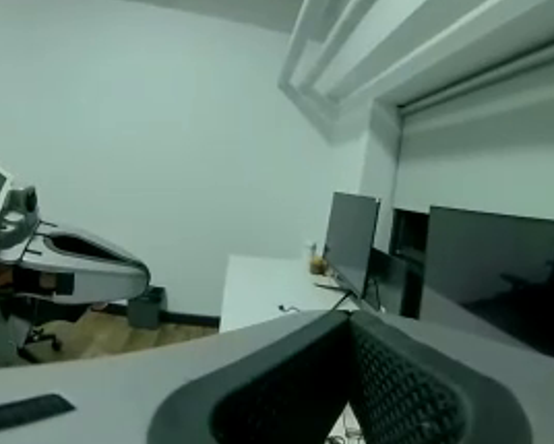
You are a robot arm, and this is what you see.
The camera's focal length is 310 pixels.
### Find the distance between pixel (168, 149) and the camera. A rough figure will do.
252 cm

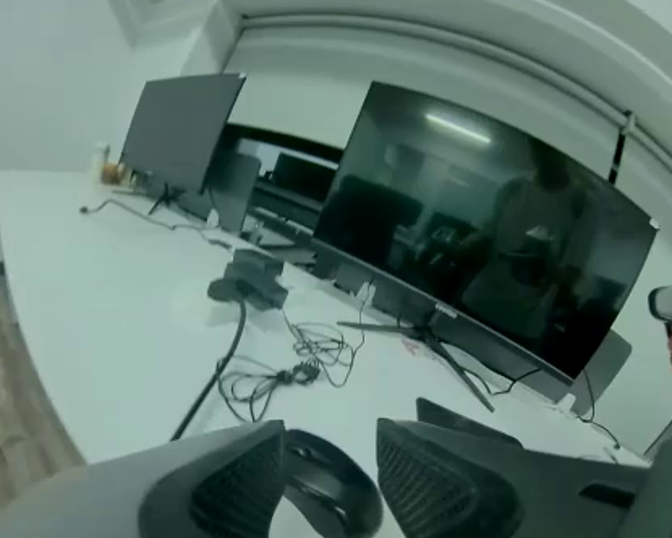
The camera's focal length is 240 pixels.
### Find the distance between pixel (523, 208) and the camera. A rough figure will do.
37 cm

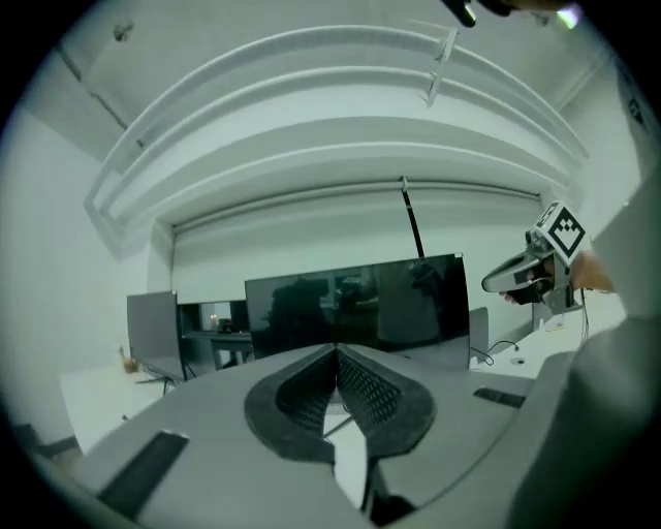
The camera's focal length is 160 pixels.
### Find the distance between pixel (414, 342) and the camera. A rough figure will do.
36 cm

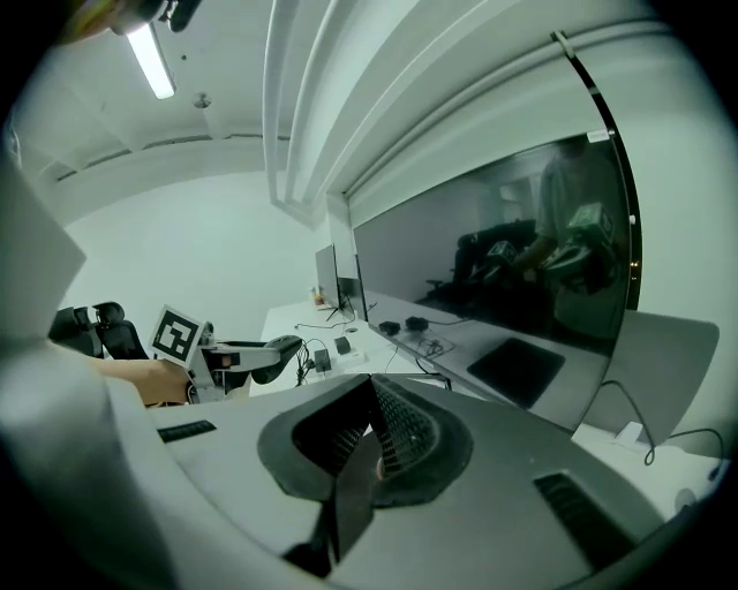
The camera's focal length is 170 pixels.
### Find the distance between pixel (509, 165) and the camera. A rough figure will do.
15 cm

